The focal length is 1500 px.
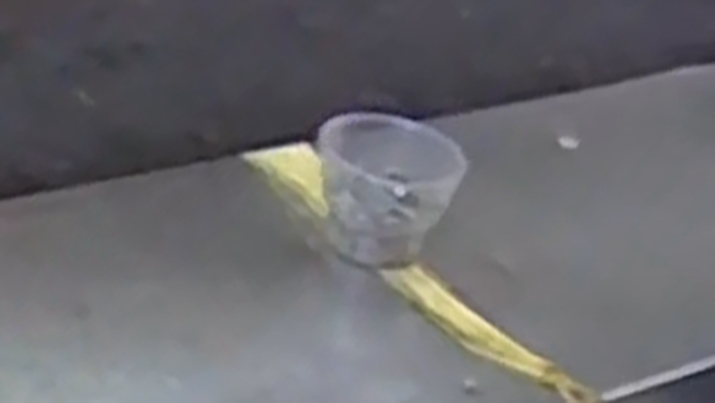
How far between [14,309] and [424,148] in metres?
0.20

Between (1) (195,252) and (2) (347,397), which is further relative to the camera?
(1) (195,252)

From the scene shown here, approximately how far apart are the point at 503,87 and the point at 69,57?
282 millimetres

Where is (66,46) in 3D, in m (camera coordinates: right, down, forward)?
(-0.175, -0.093, 0.896)

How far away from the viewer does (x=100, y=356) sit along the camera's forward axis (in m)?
0.58

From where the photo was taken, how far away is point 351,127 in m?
0.68

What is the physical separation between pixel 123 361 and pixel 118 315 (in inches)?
1.12

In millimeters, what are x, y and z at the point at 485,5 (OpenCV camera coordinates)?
(91, -139, 1079)

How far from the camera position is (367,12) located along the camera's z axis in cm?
104.9

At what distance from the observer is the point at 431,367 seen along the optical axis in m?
0.62

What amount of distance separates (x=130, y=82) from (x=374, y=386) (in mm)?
342

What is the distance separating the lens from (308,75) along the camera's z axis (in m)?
0.96

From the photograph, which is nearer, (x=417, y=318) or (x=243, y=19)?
(x=417, y=318)

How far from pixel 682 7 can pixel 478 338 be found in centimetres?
59.0

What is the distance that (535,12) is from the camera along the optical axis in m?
1.08

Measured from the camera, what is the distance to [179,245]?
0.66 meters

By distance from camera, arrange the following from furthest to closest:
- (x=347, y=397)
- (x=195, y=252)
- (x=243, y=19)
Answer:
(x=243, y=19) > (x=195, y=252) > (x=347, y=397)

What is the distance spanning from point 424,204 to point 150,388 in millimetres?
162

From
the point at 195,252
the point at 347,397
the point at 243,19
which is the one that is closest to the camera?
the point at 347,397

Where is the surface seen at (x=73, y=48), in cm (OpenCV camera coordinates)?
(-17.1, -9.2, 89.6)

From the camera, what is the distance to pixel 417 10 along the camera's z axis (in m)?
1.06

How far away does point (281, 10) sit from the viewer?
3.307 feet
